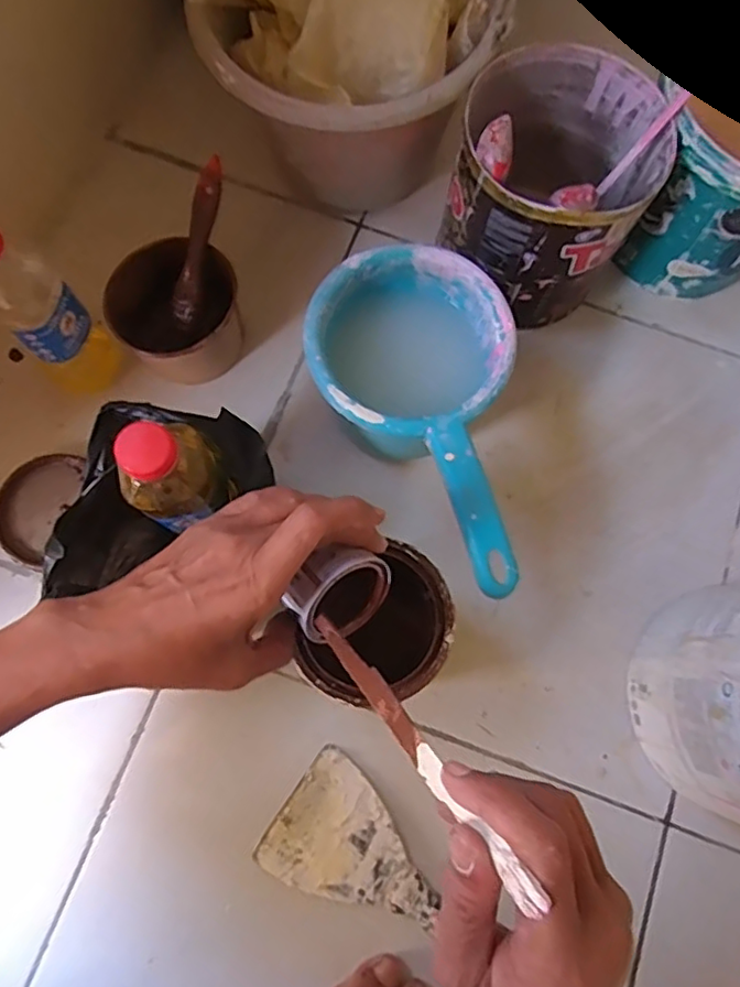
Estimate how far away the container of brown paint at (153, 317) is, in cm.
53.2
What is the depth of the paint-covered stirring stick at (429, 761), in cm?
26.8
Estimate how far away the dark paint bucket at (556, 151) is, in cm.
51.7
